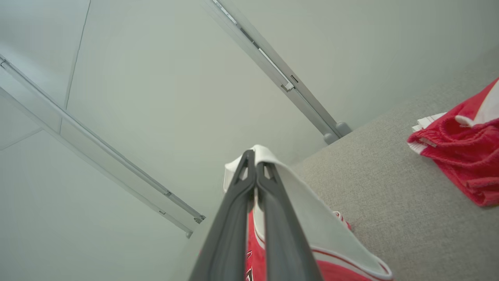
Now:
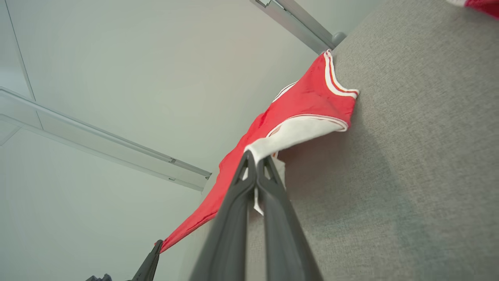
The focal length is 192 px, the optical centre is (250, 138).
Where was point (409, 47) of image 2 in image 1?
[386, 165]
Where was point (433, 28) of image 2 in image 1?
[403, 158]
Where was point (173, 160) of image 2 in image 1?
[168, 194]
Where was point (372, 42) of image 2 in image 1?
[363, 151]
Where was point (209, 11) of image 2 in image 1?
[243, 82]
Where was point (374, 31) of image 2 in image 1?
[365, 144]
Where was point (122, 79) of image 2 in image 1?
[151, 113]
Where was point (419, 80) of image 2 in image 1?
[388, 192]
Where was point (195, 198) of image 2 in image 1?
[178, 239]
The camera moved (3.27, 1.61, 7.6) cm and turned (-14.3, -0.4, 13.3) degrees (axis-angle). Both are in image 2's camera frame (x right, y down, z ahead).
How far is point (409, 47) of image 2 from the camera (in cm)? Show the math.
Same point in image 1: (386, 165)
Lens distortion: too large to triangulate
Estimated depth ≈ 17.5 cm
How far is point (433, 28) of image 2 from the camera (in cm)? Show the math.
Same point in image 1: (403, 158)
Lens distortion: too large to triangulate
Estimated depth ≈ 16.1 cm
